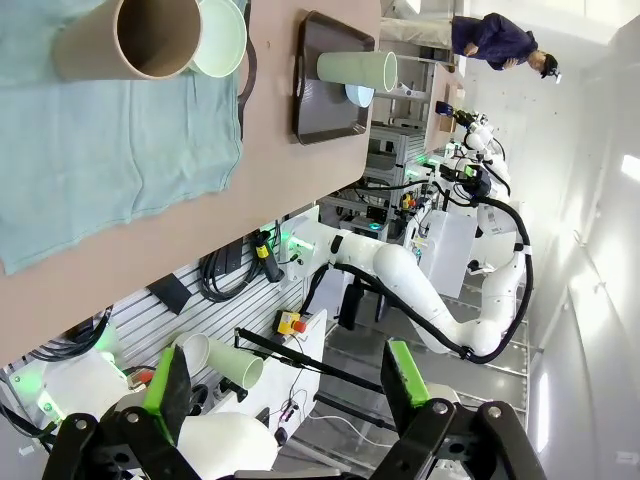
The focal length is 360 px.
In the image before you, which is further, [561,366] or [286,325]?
[561,366]

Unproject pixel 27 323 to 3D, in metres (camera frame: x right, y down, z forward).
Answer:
(-0.336, 0.090, 0.328)

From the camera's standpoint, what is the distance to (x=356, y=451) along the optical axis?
2.865 meters

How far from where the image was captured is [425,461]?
3.01 inches

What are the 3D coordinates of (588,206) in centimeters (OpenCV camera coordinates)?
(310.2, -46.2, 323.6)

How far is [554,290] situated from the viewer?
12.769ft

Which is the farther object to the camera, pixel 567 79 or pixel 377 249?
pixel 567 79

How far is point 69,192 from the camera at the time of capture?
1.094 ft

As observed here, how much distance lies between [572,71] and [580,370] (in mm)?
3376

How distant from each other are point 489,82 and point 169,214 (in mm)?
4754

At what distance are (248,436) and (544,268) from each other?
533.0cm

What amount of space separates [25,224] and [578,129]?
16.707 feet

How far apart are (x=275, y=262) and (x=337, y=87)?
502mm

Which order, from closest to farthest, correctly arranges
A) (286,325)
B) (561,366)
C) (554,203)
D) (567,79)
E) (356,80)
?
(356,80), (286,325), (561,366), (567,79), (554,203)

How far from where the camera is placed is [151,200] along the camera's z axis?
45.5cm

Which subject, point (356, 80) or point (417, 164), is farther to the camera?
point (417, 164)

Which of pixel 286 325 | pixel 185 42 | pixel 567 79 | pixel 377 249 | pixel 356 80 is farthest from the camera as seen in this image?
pixel 567 79

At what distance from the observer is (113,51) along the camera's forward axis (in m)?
0.203

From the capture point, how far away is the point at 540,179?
4.135 m

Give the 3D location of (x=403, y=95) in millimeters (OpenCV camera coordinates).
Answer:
(585, -980, 2152)

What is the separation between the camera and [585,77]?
312.4cm

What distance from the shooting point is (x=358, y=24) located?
855 mm

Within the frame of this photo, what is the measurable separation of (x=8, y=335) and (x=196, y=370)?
0.540m
